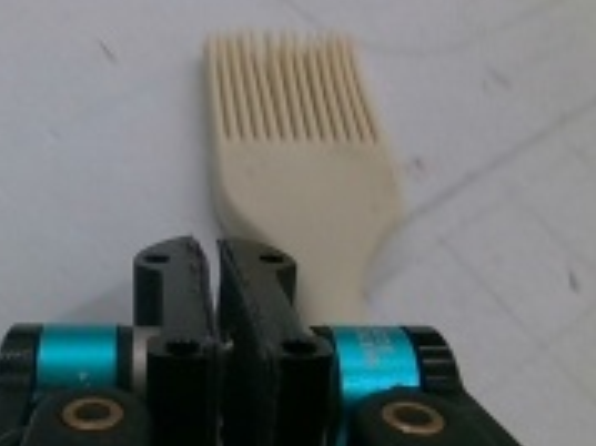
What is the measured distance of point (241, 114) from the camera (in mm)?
141

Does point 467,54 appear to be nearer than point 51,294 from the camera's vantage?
No

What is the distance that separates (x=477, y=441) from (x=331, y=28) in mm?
116

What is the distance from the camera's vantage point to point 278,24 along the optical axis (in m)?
0.160

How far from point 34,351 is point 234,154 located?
7.0 centimetres

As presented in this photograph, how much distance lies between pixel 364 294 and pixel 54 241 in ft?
0.169

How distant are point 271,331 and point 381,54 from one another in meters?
0.101

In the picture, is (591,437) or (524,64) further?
(524,64)

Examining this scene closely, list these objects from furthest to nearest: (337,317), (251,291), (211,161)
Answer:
1. (211,161)
2. (337,317)
3. (251,291)

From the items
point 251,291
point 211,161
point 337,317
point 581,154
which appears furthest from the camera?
point 581,154

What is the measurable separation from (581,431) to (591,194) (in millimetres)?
49

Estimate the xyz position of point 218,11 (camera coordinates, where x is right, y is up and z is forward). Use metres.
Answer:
(-0.018, 0.045, 0.158)

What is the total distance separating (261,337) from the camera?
0.240ft

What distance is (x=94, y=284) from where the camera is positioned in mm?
115

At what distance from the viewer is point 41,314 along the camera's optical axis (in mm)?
109

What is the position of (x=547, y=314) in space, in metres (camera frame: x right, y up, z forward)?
(0.041, -0.016, 0.135)

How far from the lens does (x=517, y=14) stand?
17.9 centimetres

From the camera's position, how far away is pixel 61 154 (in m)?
0.128

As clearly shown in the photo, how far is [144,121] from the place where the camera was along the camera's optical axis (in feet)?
0.448

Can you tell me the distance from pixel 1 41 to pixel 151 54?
0.030 m

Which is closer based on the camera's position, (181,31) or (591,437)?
(591,437)

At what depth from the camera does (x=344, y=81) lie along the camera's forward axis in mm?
153

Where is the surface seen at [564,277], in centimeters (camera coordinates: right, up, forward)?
(4.6, -1.0, 14.0)
